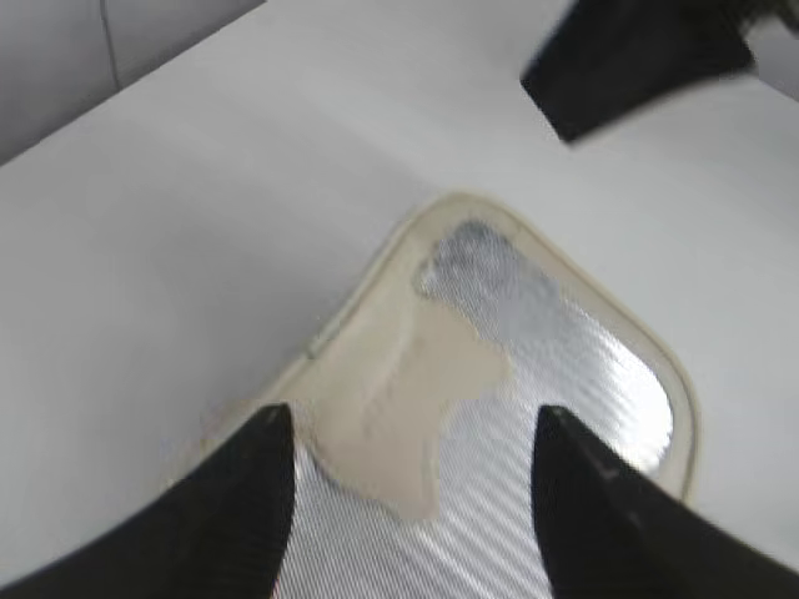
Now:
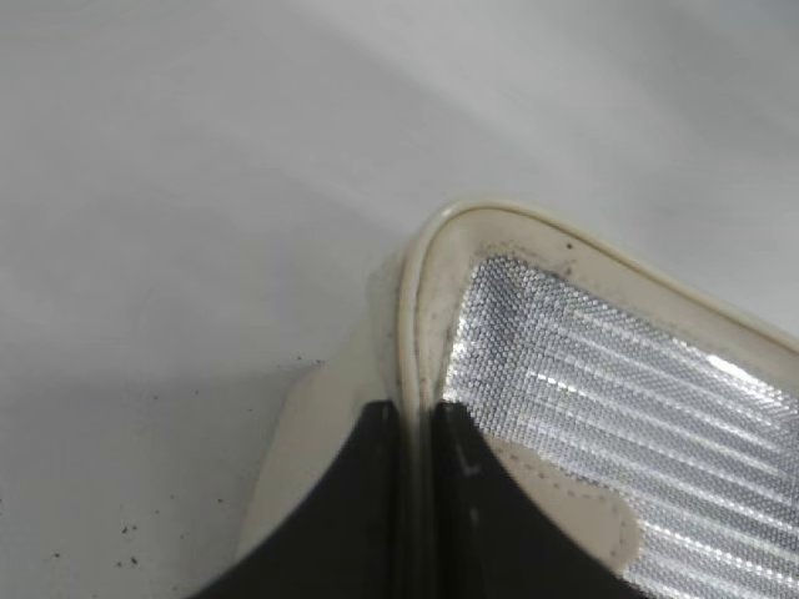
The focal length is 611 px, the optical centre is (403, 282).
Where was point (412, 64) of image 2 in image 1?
[354, 131]
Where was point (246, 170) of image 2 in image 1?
[247, 189]
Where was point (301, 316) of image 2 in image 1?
[280, 271]
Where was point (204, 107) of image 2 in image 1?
[222, 156]
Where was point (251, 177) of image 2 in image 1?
[250, 193]
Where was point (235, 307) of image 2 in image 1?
[238, 265]
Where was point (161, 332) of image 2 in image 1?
[191, 277]
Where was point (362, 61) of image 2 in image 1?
[321, 130]
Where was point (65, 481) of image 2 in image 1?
[129, 358]
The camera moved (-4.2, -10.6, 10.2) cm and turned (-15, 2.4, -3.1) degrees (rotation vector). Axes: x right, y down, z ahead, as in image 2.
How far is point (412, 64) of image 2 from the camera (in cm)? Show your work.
In image 1: (354, 131)
Lens distortion: small
Corrected for the turn = (354, 131) rotated by (15, -2.4, 3.1) degrees = (335, -60)
Parallax in y = -60 − 64 = -124 px
Pixels from centre = -60 − 282 = -342 px
Depth = (focal length × move down − pixels from centre × move ahead) / parallax = (611 × (-10.6) − (-342) × 10.2) / (-124) = (-6476.6 − (-3488.4)) / (-124) = -2988.2 / (-124) = 24.1 cm
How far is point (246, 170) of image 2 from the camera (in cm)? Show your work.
In image 1: (247, 189)
Lens distortion: small
Corrected for the turn = (247, 189) rotated by (15, -2.4, 3.1) degrees = (216, 2)
Parallax in y = 2 − 170 = -168 px
Pixels from centre = 2 − 282 = -280 px
Depth = (focal length × move down − pixels from centre × move ahead) / parallax = (611 × (-10.6) − (-280) × 10.2) / (-168) = (-6476.6 − (-2856)) / (-168) = -3620.6 / (-168) = 21.6 cm
